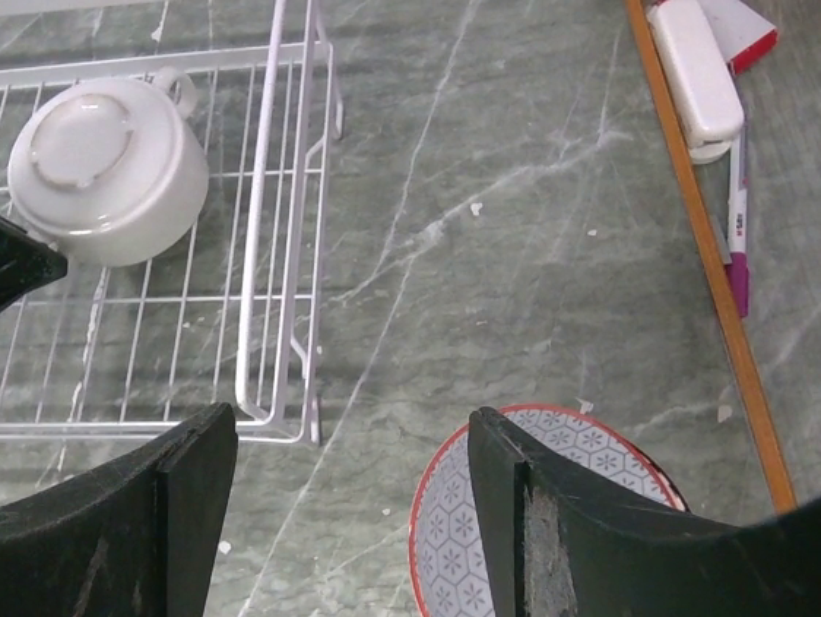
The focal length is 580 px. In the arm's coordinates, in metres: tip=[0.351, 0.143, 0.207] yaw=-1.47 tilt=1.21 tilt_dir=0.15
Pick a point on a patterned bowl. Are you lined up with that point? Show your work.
Patterned bowl: pixel (444, 544)
Where the gripper would land if lowered straight down: (415, 483)
Error right in the image ~ 0.019 m
Error up in the image ~ -0.034 m
Image right, in the arm's axes = (cos(yaw), sin(yaw)) = (cos(-1.47), sin(-1.47)) = (0.101, -0.995)
Image up, in the arm's axes = (-sin(yaw), cos(yaw)) = (0.995, 0.101)
Move = error right * image right + error up * image up = 0.019 * (0.101, -0.995) + (-0.034) * (0.995, 0.101) = (-0.032, -0.022) m
Target = tip + move = (0.351, 0.143) + (-0.032, -0.022) = (0.319, 0.121) m
Length of the move = sqrt((-0.032)**2 + (-0.022)**2) = 0.039 m
Lined up (within 0.02 m)? 0.039 >= 0.02, so no
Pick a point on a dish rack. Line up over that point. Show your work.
Dish rack: pixel (110, 354)
Where the gripper would land if lowered straight down: (415, 483)
Error right in the image ~ -0.202 m
Error up in the image ~ 0.085 m
Image right, in the arm's axes = (cos(yaw), sin(yaw)) = (cos(-1.47), sin(-1.47)) = (0.101, -0.995)
Image up, in the arm's axes = (-sin(yaw), cos(yaw)) = (0.995, 0.101)
Move = error right * image right + error up * image up = -0.202 * (0.101, -0.995) + 0.085 * (0.995, 0.101) = (0.064, 0.210) m
Target = tip + move = (0.351, 0.143) + (0.064, 0.210) = (0.415, 0.353) m
Length of the move = sqrt(0.064**2 + 0.210**2) = 0.220 m
Already lined up (within 0.02 m)? 0.220 >= 0.02, so no
